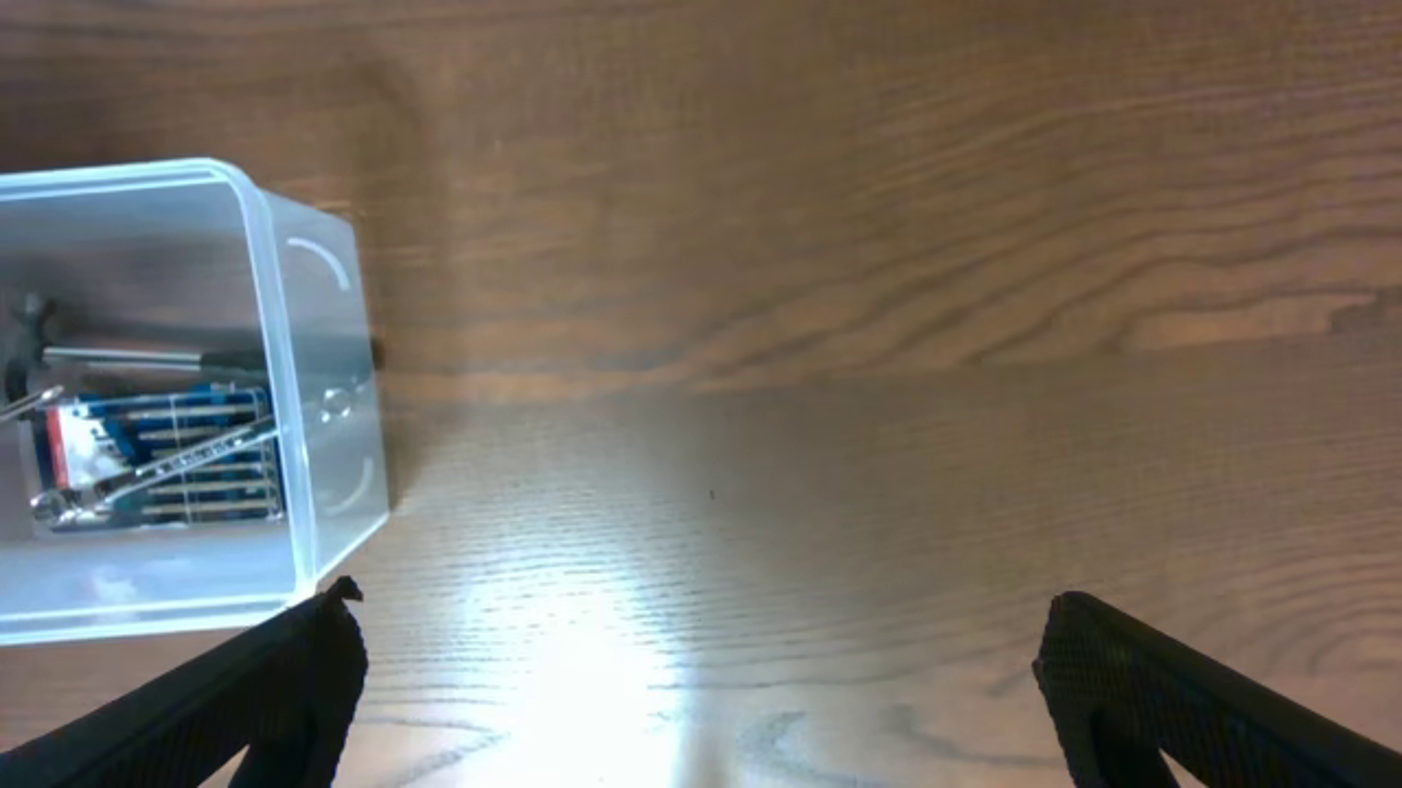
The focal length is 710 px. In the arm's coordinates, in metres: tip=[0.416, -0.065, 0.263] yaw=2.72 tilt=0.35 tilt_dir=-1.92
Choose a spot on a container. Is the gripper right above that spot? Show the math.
Container: at (182, 261)
Spot straight below the gripper: (711, 418)
Gap right in the picture ~ -0.278 m
Gap up in the picture ~ 0.079 m
Picture right, in the arm's axes = (cos(yaw), sin(yaw)) = (cos(2.72), sin(2.72)) = (-0.912, 0.409)
Picture up, in the arm's axes = (-sin(yaw), cos(yaw)) = (-0.409, -0.912)
Move = gap right * picture right + gap up * picture up = -0.278 * (-0.912, 0.409) + 0.079 * (-0.409, -0.912) = (0.221, -0.186) m
New position = tip + move = (0.416, -0.065) + (0.221, -0.186) = (0.637, -0.251) m
Length of the move = sqrt(0.221**2 + (-0.186)**2) = 0.289 m
Lined up (within 0.02 m)? 0.289 >= 0.02, so no
